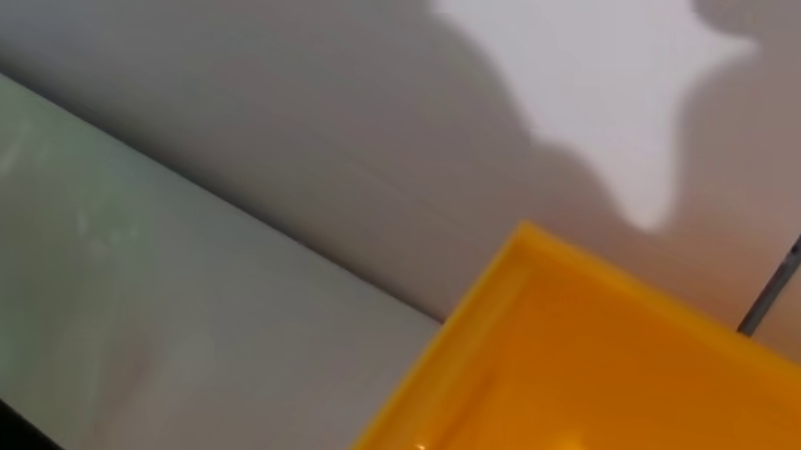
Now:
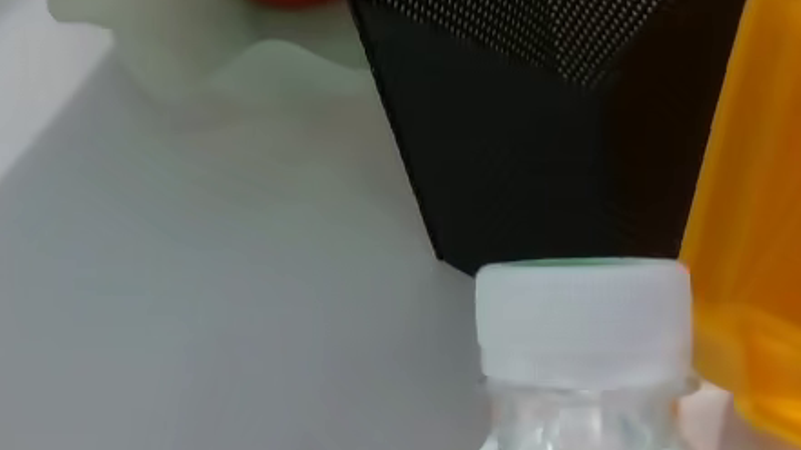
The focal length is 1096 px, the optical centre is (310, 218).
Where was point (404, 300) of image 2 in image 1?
out of view
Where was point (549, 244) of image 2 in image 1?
out of view
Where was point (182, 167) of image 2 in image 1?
out of view
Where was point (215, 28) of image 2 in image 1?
out of view
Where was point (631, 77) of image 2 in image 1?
out of view
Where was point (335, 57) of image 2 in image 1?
out of view
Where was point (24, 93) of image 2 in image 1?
out of view
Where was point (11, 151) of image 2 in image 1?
out of view
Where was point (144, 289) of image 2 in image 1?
out of view
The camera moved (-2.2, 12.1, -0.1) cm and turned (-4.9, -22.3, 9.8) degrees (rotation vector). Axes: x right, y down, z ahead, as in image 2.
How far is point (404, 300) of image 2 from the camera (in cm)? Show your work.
Match in image 1: out of view, so can't triangulate
Depth ≈ 33.3 cm
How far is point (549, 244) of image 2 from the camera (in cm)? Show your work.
Match in image 1: out of view, so can't triangulate
Depth ≈ 28.1 cm
